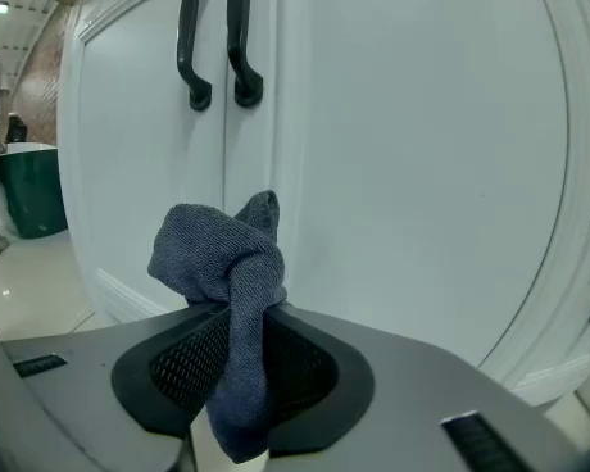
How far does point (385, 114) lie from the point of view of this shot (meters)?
Roughly 0.087m.

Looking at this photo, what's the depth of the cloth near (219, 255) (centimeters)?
Roughly 9.4cm.

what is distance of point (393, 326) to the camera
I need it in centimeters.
Roughly 14.1cm.

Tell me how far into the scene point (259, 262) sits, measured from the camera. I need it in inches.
Roughly 4.0in.

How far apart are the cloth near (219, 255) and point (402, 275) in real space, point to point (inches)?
Roughly 4.3in.

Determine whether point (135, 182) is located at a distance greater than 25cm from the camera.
No.

